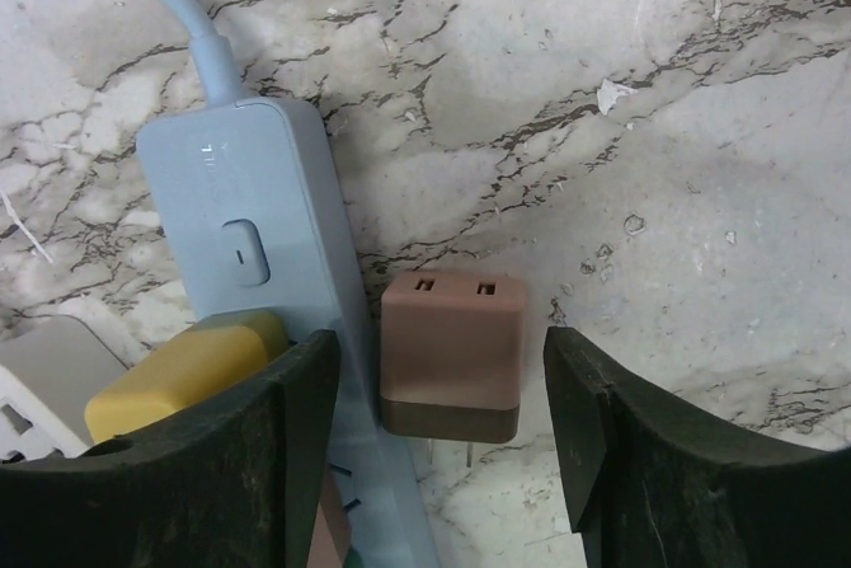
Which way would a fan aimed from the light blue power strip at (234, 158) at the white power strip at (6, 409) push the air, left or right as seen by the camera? Left.
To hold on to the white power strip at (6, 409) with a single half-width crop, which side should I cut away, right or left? Right.
